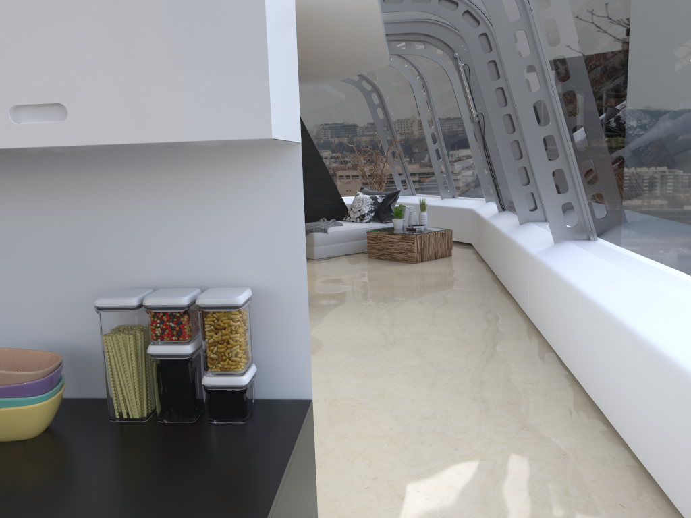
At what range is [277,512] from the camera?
3.74 feet

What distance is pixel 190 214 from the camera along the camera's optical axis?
154cm

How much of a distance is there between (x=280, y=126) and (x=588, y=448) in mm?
2557

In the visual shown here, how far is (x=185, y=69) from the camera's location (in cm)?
114

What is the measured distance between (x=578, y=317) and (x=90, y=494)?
323 centimetres

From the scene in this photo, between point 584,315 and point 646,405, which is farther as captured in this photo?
point 584,315

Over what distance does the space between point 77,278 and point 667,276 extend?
129 inches

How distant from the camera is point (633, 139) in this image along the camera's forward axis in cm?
354

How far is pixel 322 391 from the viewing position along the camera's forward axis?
3.88 metres

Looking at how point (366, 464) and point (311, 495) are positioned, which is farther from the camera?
point (366, 464)

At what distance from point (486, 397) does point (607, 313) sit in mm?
919

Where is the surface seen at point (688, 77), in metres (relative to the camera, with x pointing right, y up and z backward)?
(1.54, 0.81, -2.68)

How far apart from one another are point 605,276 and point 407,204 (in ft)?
25.6

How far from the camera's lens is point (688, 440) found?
2283 millimetres

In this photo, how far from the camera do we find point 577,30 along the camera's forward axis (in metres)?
3.91

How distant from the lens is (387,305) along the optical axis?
20.1 ft

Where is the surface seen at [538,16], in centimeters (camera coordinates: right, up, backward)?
(151, 190, -468)

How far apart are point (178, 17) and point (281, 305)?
733 millimetres

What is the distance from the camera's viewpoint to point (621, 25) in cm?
321

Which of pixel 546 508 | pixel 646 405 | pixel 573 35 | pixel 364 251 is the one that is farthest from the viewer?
pixel 364 251

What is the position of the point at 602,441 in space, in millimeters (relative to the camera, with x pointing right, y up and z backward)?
(1324, -941, -3085)

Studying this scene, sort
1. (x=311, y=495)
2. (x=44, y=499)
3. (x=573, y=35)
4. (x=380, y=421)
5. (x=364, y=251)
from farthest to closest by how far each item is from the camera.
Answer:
(x=364, y=251)
(x=573, y=35)
(x=380, y=421)
(x=311, y=495)
(x=44, y=499)

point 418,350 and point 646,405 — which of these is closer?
point 646,405
